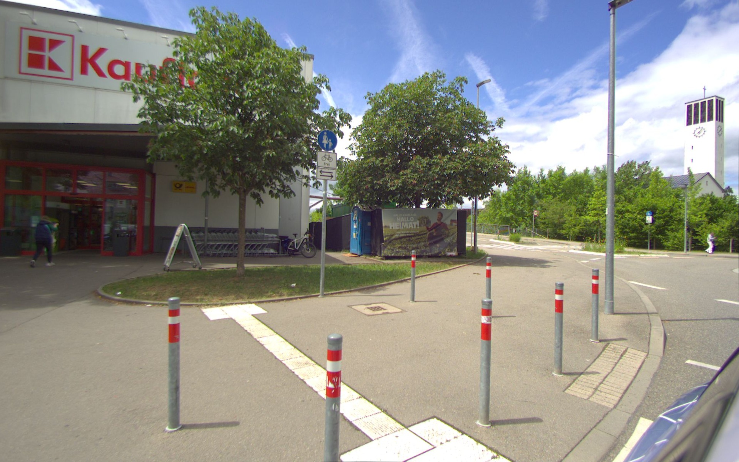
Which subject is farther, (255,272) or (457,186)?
(457,186)

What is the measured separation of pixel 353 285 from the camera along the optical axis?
8674 millimetres

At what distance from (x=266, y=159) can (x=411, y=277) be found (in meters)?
4.54

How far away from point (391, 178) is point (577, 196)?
38.4m

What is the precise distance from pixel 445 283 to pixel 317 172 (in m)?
3.91

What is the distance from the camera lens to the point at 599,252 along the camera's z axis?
2474 centimetres

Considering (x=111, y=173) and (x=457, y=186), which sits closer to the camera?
(x=457, y=186)

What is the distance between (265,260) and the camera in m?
15.0

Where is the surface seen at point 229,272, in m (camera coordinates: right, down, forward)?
(-3.80, 1.25, 10.71)

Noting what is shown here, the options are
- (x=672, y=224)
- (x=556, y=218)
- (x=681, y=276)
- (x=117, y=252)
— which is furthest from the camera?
(x=556, y=218)

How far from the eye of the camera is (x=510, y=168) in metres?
13.6

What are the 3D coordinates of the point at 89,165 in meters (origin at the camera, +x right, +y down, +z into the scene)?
(-12.49, -2.68, 17.38)

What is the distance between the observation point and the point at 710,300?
8089mm

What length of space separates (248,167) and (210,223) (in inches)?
461

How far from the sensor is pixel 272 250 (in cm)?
1714

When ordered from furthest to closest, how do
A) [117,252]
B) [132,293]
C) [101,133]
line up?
[117,252], [101,133], [132,293]

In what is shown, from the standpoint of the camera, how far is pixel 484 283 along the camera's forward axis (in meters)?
9.06

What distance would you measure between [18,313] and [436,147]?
1536 cm

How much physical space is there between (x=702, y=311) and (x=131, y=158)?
2080 centimetres

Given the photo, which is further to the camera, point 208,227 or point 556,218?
point 556,218

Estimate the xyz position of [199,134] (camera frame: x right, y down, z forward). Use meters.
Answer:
(-3.80, -2.04, 8.83)

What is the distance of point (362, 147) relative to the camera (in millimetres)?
17728

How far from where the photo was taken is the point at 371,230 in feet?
56.4
